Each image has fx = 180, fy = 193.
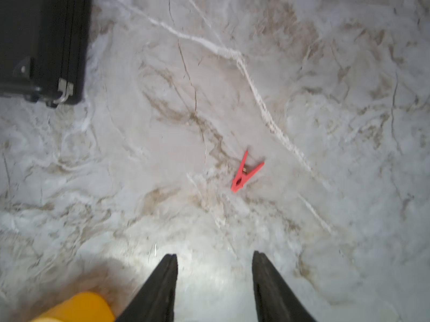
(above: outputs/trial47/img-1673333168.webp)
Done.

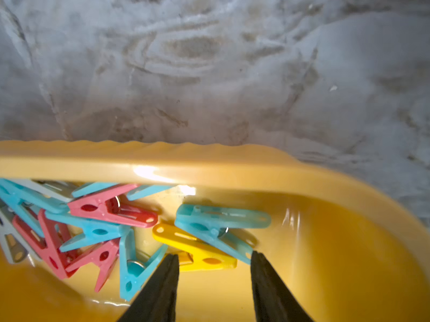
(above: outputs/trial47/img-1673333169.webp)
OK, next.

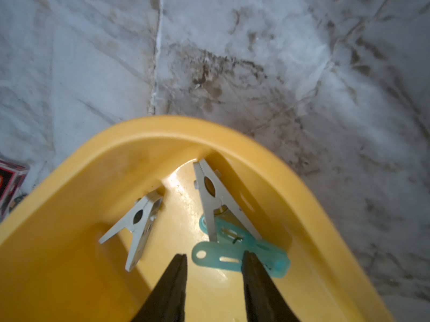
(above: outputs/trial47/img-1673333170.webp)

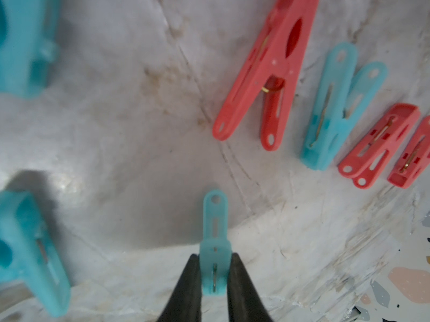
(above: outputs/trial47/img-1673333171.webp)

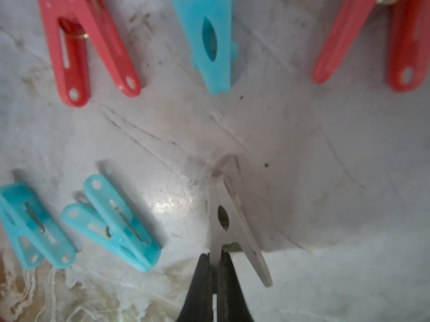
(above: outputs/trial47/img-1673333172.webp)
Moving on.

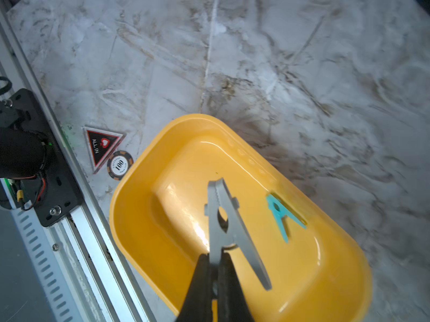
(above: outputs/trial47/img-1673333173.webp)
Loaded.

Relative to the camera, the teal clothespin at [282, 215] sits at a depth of 225 mm.
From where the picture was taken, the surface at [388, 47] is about 223 mm away.
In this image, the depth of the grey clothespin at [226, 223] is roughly 86 mm.
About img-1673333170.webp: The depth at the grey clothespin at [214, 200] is 110 mm.
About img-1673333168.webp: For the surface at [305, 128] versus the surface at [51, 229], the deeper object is the surface at [51, 229].
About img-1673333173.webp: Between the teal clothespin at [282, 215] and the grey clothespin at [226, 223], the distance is 163 mm.
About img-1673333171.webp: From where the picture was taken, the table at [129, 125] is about 66 mm away.
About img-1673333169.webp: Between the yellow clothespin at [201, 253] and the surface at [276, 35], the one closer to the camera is the surface at [276, 35].
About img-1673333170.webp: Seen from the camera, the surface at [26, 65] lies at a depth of 134 mm.
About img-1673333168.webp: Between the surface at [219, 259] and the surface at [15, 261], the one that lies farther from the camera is the surface at [15, 261].
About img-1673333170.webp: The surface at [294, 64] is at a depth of 97 mm.
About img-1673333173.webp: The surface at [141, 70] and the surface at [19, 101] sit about 200 mm from each other.
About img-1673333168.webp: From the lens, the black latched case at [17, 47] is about 223 mm away.
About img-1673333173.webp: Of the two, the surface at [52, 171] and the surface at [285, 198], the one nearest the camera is the surface at [285, 198].
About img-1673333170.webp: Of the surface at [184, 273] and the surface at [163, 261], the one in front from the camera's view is the surface at [184, 273].
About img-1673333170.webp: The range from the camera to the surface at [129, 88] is 119 mm.
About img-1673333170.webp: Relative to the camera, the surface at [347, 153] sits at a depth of 98 mm.
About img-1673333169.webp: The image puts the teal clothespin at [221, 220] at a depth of 107 mm.
